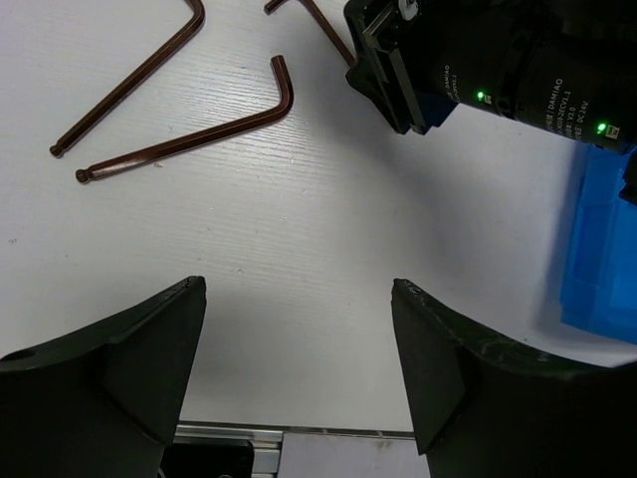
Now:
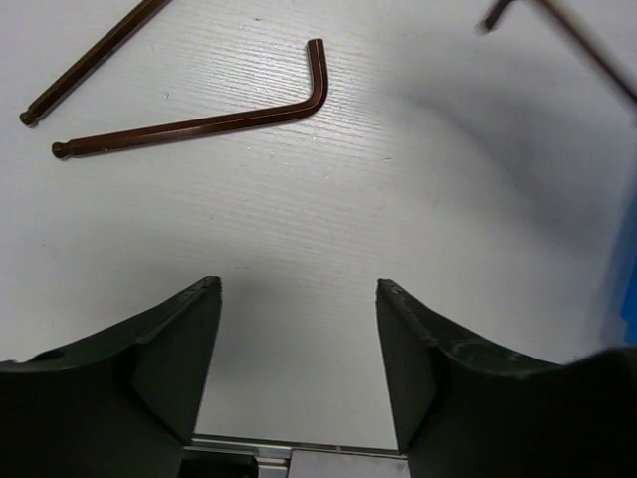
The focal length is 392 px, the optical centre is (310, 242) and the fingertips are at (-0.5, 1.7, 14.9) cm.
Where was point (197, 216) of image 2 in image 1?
[196, 228]
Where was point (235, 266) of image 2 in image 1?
[229, 269]
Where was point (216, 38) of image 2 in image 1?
[210, 83]
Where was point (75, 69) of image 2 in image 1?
[96, 110]
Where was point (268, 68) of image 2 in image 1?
[253, 105]
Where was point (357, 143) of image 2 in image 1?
[326, 162]
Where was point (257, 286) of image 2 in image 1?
[247, 288]
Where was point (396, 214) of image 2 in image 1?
[363, 221]
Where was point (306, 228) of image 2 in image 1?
[288, 235]
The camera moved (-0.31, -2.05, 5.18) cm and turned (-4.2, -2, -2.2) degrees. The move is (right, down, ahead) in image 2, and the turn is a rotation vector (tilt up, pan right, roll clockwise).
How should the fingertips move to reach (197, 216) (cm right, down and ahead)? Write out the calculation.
Same point in image 1: (196, 228)
Lens distortion: small
Without the rotation = (196, 228) rotated by (4.2, 2, 2.2) degrees = (211, 195)
Disparity in y = 195 - 216 = -21 px
Pixels from centre = 195 - 242 = -47 px
Depth = (focal length · move down - pixels from centre · move ahead) / disparity = (392 · (-2.05) - (-47) · 5.18) / (-21) = (-803.6 - (-243.46)) / (-21) = -560.14 / (-21) = 26.7 cm
Right of the camera = (x - centre x) · depth / focal length = (197 - 310) · 26.7 / 392 = -7.7 cm
Down from the camera = (y - centre y) · depth / focal length = (216 - 242) · 26.7 / 392 = -1.8 cm
From the fingertips = (right, down, depth) - fingertips = (-7.7, -1.8, 26.7) - (-0.5, 1.7, 14.9) = (-7.2, -3.5, 11.8) cm
Is that point where the fingertips would close? no
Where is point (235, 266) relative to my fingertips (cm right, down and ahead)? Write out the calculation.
Same point in image 1: (229, 269)
Lens distortion: small
Without the rotation = (229, 269) rotated by (4.2, 2, 2.2) degrees = (243, 237)
Disparity in y = 237 - 266 = -29 px
Pixels from centre = 237 - 242 = -5 px
Depth = (focal length · move down - pixels from centre · move ahead) / disparity = (392 · (-2.05) - (-5) · 5.18) / (-29) = (-803.6 - (-25.9)) / (-29) = -777.7 / (-29) = 26.8 cm
Right of the camera = (x - centre x) · depth / focal length = (235 - 310) · 26.8 / 392 = -5.1 cm
Down from the camera = (y - centre y) · depth / focal length = (266 - 242) · 26.8 / 392 = 1.6 cm
From the fingertips = (right, down, depth) - fingertips = (-5.1, 1.6, 26.8) - (-0.5, 1.7, 14.9) = (-4.6, -0.1, 11.9) cm
Is that point where the fingertips would close? no
